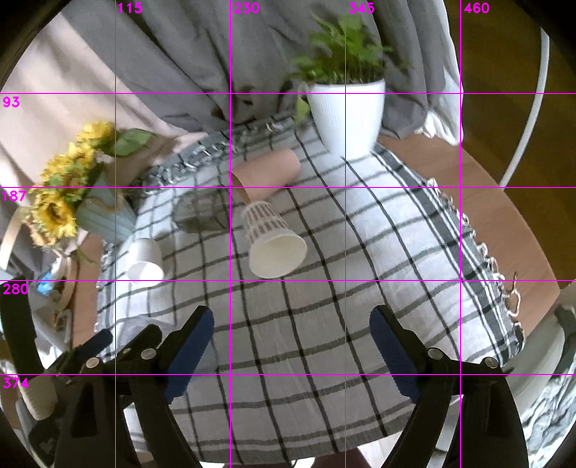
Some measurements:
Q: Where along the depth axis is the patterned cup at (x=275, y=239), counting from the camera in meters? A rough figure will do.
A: approx. 0.25 metres
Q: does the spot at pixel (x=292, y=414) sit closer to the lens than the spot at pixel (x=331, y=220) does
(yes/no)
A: yes
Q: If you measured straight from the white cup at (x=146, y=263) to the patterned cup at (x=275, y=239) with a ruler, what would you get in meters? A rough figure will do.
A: approx. 0.22 metres
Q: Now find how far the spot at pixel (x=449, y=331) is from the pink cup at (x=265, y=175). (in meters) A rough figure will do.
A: approx. 0.34 metres
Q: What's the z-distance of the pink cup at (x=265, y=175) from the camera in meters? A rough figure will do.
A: approx. 0.33 metres
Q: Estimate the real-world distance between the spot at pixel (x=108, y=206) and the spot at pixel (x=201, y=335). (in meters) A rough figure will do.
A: approx. 0.43 metres
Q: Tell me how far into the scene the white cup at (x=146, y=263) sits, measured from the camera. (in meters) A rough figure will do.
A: approx. 0.29 metres
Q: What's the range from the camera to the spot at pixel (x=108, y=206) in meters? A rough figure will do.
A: approx. 0.34 metres
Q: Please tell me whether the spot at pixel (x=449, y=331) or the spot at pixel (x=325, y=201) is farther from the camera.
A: the spot at pixel (x=325, y=201)
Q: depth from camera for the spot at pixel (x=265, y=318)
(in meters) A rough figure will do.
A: approx. 0.27 metres
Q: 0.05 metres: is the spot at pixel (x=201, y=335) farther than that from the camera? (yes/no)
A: yes
